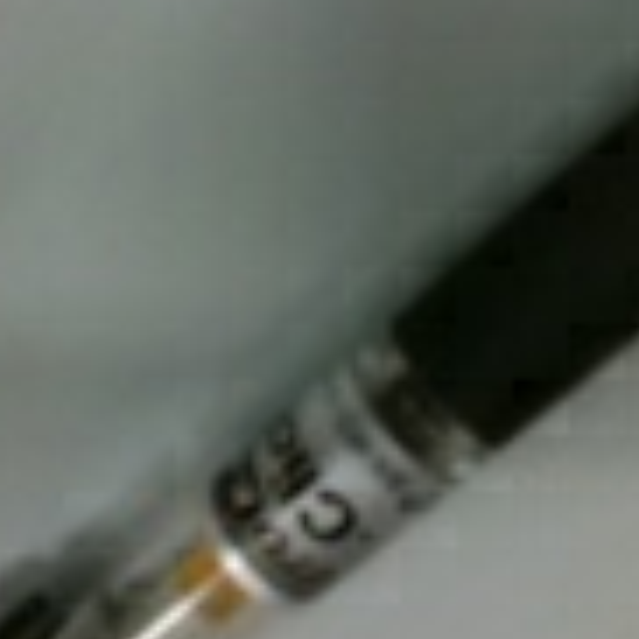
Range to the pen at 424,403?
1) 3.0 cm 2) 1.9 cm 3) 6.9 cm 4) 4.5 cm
3)
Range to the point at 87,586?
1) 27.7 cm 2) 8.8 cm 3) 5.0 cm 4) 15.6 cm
2)
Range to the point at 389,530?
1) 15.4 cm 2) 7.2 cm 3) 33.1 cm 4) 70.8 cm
2)
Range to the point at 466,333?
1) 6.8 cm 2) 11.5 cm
1)
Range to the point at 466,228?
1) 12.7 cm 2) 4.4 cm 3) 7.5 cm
3)
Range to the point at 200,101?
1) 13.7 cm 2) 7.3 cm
2)
